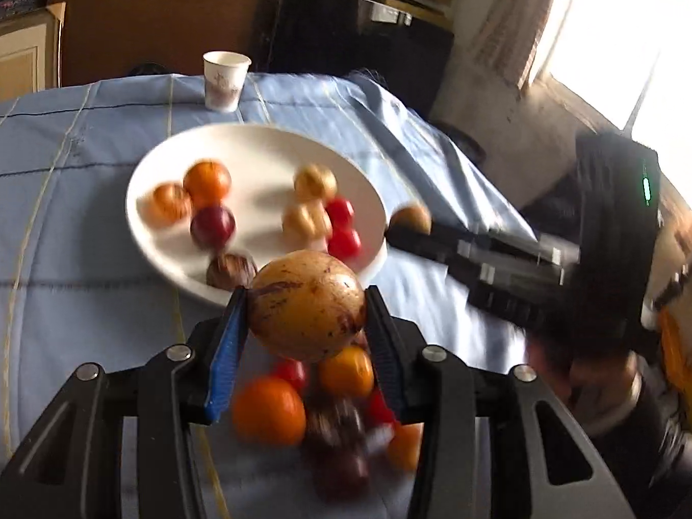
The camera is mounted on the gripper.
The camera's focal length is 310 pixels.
Judged by actual dimensions rather than image size, the smaller of the paper cup and the large yellow-brown fruit seen at (308,304) is the large yellow-brown fruit.
the white plate seen at (168,248) is the destination; in depth from the camera, the large yellow-brown fruit seen at (308,304) goes farther
direction to move the white plate seen at (168,248) to reach the large yellow-brown fruit seen at (308,304), left or right: right
